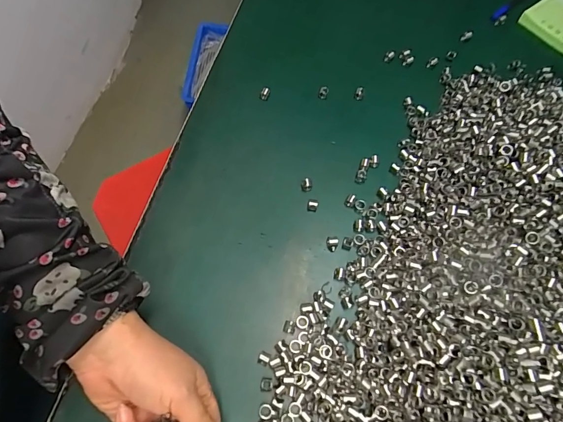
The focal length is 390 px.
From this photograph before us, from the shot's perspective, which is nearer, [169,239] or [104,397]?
[104,397]

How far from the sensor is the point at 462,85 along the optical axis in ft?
1.46

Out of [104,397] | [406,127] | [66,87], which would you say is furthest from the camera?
[66,87]

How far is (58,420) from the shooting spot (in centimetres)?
30.4

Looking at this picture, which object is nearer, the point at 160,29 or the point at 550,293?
the point at 550,293

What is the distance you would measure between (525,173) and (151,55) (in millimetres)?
1504

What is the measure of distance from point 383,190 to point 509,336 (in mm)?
165

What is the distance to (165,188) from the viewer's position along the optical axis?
0.39m

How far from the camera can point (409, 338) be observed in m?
0.31

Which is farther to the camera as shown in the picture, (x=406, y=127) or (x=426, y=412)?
(x=406, y=127)

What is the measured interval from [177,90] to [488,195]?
1326 mm

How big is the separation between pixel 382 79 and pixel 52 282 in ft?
1.29

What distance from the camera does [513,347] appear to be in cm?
29.2

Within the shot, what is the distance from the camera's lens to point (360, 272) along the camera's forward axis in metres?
0.35

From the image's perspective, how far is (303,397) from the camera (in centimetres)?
30.7

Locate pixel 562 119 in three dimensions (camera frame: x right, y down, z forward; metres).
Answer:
(0.290, -0.095, 0.402)

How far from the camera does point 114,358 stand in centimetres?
24.9

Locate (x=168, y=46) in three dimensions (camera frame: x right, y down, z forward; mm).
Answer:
(-436, -639, 1506)

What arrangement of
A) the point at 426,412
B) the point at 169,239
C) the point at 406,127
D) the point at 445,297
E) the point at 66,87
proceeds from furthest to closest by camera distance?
the point at 66,87 → the point at 406,127 → the point at 169,239 → the point at 445,297 → the point at 426,412

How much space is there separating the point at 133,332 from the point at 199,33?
1207 millimetres

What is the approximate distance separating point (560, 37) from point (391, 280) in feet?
1.34

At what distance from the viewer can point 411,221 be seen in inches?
14.50

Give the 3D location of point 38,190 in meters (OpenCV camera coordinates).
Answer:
(-0.154, -0.013, 0.246)
